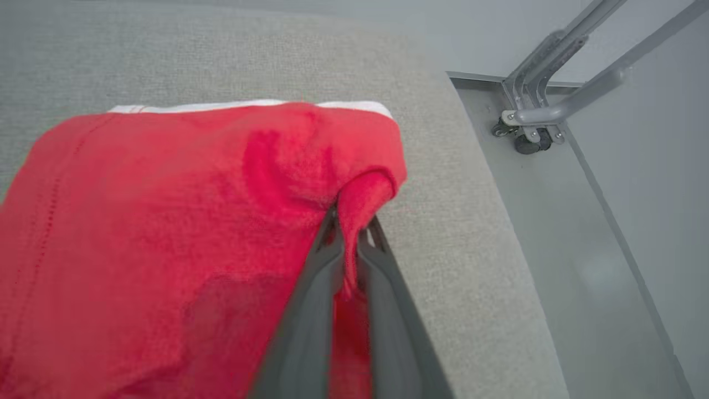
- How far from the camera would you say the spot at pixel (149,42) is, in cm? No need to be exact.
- about 16 cm
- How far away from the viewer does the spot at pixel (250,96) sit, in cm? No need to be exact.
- about 17 cm
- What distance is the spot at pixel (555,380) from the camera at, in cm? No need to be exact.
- about 15 cm
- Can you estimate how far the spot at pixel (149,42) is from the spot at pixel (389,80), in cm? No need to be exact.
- about 16 cm
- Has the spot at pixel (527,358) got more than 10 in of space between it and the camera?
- no
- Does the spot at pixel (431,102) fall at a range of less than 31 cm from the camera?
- yes
